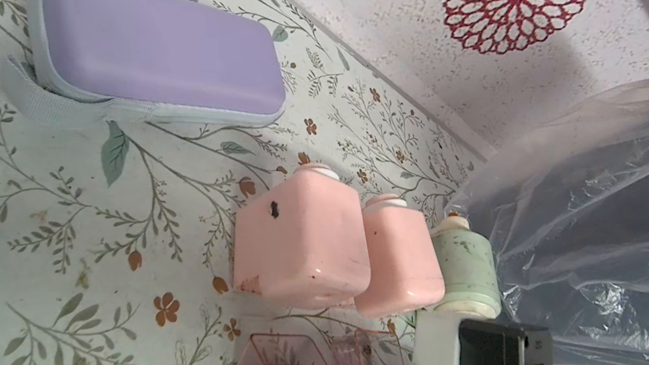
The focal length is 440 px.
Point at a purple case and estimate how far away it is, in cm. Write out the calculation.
Pixel: (124, 41)
Opposite edges: (29, 19), (284, 92)
Apparent size = √((284 − 29)² + (92 − 19)²) = 265 px
Real size ≈ 15.9 cm
Distance = focal length × real size ÷ apparent size = 440 × 15.9 ÷ 265 = 26.4 cm
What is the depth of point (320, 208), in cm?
25.0
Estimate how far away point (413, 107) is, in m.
0.550
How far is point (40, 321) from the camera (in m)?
0.205
